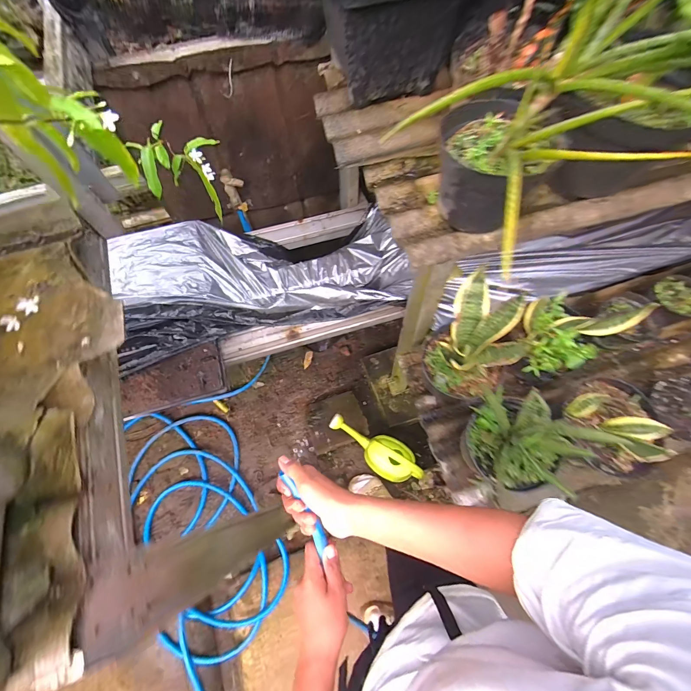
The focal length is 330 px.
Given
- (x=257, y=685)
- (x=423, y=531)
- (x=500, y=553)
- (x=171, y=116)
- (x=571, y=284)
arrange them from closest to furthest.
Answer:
(x=500, y=553) < (x=423, y=531) < (x=171, y=116) < (x=571, y=284) < (x=257, y=685)

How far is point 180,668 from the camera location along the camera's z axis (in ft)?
3.417

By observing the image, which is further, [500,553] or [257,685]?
[257,685]

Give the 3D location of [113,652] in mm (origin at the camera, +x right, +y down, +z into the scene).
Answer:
(-196, 260, 277)

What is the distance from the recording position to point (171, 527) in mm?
1273

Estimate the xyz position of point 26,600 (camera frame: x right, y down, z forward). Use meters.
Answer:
(-0.244, 0.195, 0.250)

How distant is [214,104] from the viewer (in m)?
0.809

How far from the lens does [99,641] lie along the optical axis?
0.269 metres

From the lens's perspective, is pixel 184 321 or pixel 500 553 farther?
pixel 184 321

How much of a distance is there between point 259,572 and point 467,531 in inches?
43.20

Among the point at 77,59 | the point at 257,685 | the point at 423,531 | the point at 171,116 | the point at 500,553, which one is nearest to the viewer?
the point at 500,553

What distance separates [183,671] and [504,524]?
127.6cm

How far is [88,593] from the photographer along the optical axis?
273 millimetres

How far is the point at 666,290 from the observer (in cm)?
78.8

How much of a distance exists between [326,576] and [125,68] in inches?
40.72

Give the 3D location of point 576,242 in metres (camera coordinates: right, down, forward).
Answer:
(0.604, -0.270, 0.854)

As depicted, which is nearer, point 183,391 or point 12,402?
point 12,402

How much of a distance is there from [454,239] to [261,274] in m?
0.568

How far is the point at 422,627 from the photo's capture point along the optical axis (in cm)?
50.5

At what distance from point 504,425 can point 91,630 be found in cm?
61.3

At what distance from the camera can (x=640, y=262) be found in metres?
1.020

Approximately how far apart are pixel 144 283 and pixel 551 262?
1.151m

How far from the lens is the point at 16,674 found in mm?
227
